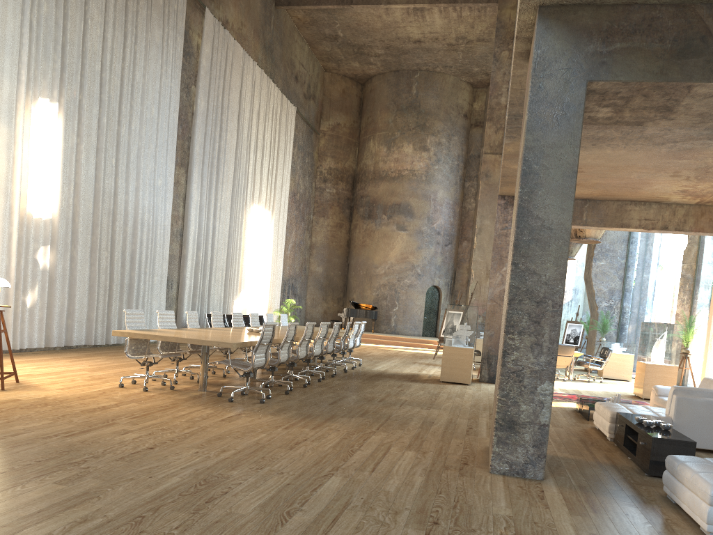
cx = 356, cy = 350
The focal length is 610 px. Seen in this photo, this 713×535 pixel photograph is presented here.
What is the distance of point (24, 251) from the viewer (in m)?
10.4

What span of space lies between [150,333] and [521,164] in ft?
16.0

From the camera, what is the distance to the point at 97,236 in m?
12.3

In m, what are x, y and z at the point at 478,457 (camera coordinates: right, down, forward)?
(1.15, 1.01, 5.76)

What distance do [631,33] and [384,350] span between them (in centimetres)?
1567

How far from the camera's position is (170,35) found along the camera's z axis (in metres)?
14.3

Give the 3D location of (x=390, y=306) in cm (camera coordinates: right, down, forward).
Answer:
(147, -189, 2658)

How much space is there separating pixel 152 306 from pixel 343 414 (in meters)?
8.82

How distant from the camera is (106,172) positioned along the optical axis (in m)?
12.4

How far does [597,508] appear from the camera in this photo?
4451 millimetres

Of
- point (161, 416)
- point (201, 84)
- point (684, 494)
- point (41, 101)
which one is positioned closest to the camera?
point (684, 494)

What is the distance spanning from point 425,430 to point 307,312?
21.2m

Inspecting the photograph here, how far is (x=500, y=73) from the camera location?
19101mm

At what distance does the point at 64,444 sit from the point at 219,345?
8.54ft

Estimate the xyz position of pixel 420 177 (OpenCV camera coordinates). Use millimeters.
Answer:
(2754, -7394, 26164)

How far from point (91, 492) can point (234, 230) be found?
51.6 feet

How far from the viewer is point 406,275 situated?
2644 cm

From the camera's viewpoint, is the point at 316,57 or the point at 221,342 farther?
the point at 316,57

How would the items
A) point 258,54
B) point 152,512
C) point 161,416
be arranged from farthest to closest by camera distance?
point 258,54 > point 161,416 > point 152,512

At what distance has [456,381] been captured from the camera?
11936 mm

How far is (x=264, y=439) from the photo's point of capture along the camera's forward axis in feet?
18.7

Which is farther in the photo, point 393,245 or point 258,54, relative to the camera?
point 393,245

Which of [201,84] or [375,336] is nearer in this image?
[201,84]
